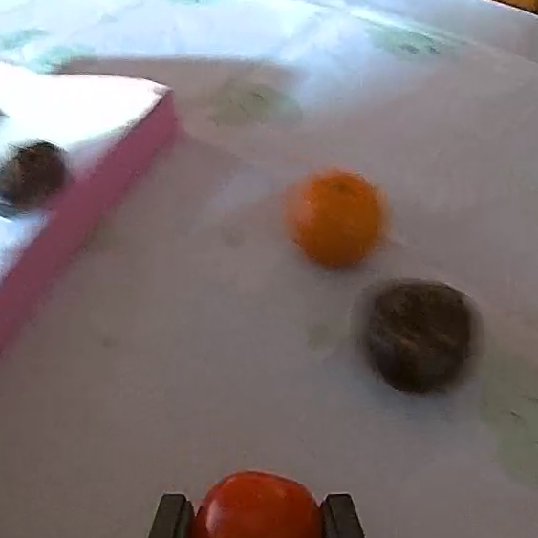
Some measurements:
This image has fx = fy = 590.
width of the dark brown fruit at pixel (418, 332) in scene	1.5 inches
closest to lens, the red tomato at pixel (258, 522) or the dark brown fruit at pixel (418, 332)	the red tomato
